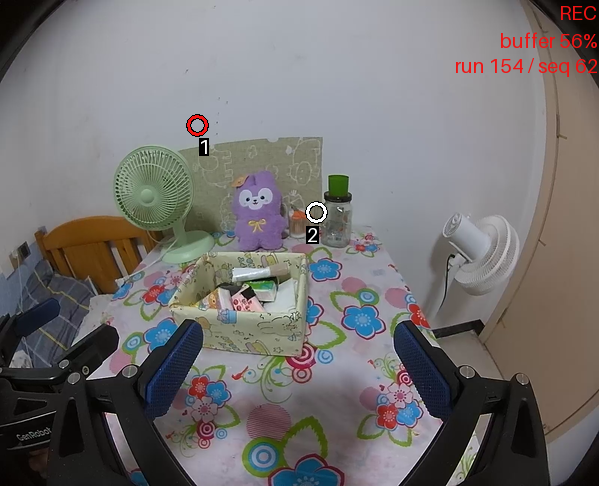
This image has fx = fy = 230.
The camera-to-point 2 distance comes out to 69 cm.
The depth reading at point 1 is 55 cm.
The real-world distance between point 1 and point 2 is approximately 46 cm.
